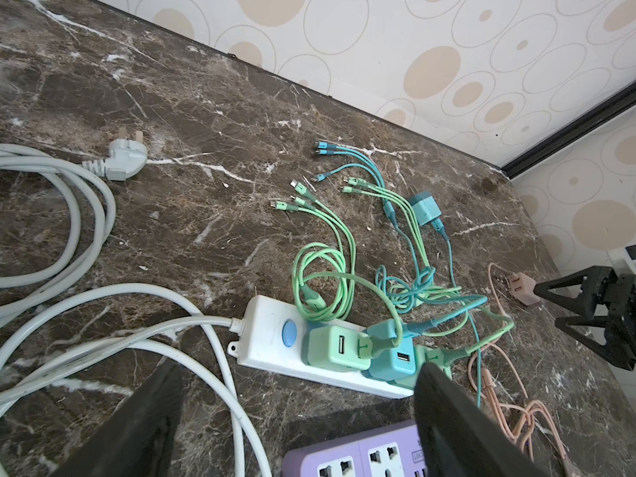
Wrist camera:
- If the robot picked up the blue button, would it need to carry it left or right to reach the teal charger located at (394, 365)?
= right
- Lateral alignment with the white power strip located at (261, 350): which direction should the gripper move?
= left
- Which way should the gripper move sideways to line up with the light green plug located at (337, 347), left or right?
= right
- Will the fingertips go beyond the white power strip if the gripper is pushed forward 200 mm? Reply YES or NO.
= YES
